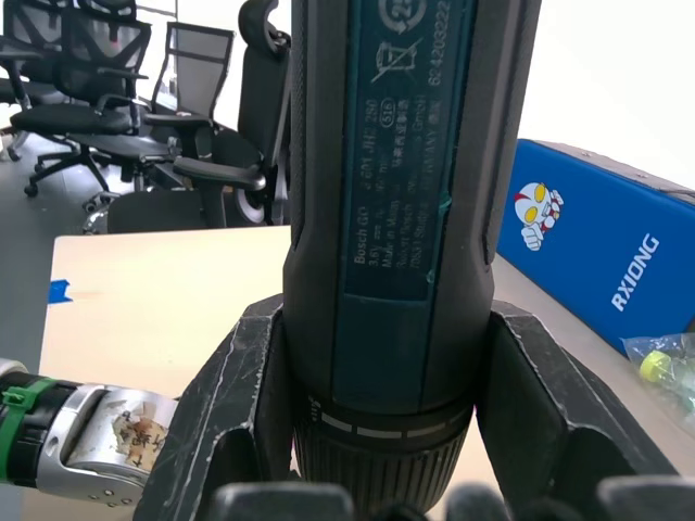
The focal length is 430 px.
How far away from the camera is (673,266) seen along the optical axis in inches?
18.50

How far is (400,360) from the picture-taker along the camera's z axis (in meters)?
0.07

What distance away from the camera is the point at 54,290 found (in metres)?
0.44

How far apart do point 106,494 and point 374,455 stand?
21.9cm

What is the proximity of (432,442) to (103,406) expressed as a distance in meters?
0.23

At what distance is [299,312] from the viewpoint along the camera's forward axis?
0.227ft

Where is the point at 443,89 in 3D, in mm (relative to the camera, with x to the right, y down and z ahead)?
(12, -22, 55)

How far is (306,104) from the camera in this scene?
0.06 metres

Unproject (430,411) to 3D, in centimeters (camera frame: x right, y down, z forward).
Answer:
(1.4, 2.6, 7.2)

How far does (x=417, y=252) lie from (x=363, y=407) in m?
0.03

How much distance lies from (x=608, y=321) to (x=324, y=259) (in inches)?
22.75

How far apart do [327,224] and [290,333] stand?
23 mm

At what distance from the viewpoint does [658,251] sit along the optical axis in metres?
0.48

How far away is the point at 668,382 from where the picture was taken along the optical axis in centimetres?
44.9

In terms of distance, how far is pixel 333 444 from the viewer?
76 millimetres

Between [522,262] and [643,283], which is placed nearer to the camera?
[643,283]

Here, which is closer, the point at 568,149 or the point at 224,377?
the point at 224,377

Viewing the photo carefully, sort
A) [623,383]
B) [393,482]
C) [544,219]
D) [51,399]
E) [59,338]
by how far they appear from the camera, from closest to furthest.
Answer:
[393,482], [51,399], [59,338], [623,383], [544,219]

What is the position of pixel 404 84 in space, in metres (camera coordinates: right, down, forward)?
(0.007, -0.023, 0.056)

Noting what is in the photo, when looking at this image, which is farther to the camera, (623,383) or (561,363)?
(623,383)

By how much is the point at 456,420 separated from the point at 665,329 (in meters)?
0.52

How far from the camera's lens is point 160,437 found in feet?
0.78

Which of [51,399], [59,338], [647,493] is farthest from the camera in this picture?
[59,338]
